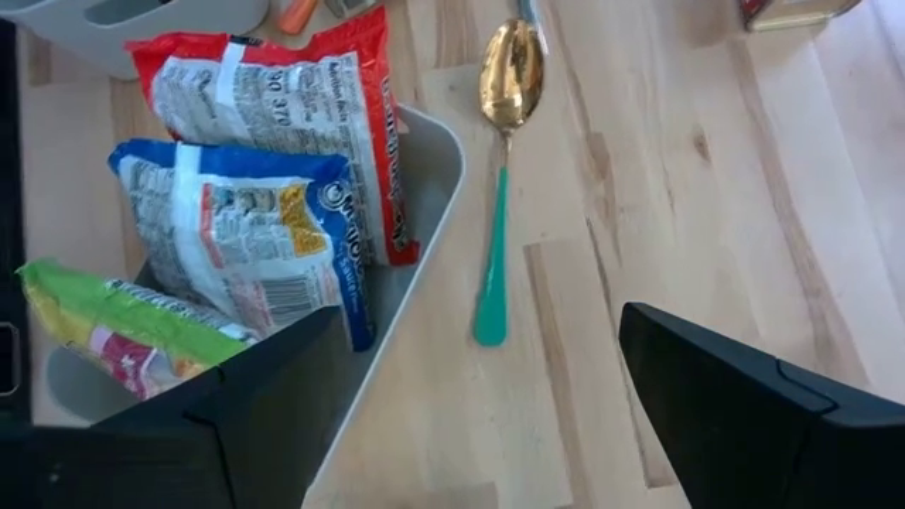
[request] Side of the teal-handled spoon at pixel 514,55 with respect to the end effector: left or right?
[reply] Right for the teal-handled spoon at pixel 514,55.
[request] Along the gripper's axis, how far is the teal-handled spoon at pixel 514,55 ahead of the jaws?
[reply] The teal-handled spoon at pixel 514,55: 0.208 m.
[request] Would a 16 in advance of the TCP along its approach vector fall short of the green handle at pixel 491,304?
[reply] No.
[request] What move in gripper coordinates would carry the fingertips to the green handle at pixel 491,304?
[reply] It's 0.014 m right, 0.075 m down and 0.159 m forward.
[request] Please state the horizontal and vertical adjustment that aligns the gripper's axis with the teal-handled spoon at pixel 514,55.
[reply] You'd move 0.028 m right and 0.068 m up.
